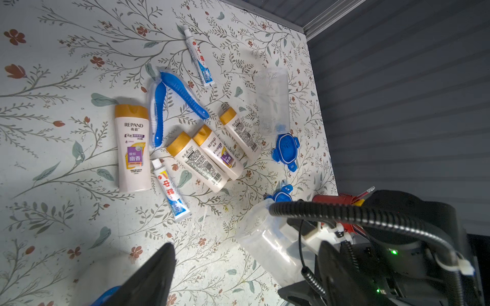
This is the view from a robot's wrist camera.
### Before I do anything, I need to know how wide the cream bottle at pixel (206, 139) is.
About 3.5 cm across.

### Between the blue toothbrush at pixel (171, 80) and the white-and-blue toothpaste tube at pixel (181, 211), how far is it?
Roughly 20.8 cm in a straight line.

### Guess the length of the cream bottle at pixel (206, 139).
11.7 cm.

### Pick the farther one: the round blue clip lid at pixel (284, 153) or the blue toothbrush at pixel (171, 80).
The round blue clip lid, I'd say.

